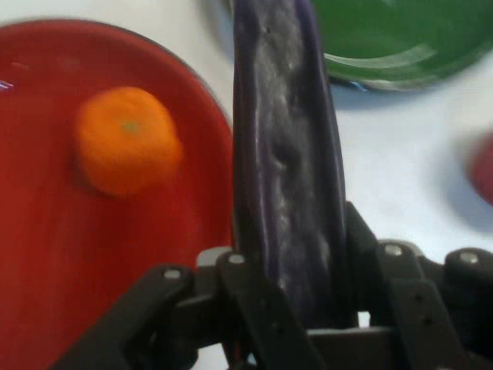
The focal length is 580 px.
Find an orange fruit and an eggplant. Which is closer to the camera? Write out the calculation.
Orange fruit: pixel (128, 138), depth ≈ 33.2 cm
Eggplant: pixel (283, 130), depth ≈ 16.9 cm
Depths: 16.9 < 33.2
Answer: eggplant
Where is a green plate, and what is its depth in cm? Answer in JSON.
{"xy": [398, 17], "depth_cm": 41.9}
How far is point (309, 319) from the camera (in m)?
0.151
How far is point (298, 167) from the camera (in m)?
0.165
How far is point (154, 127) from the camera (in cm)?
33.7
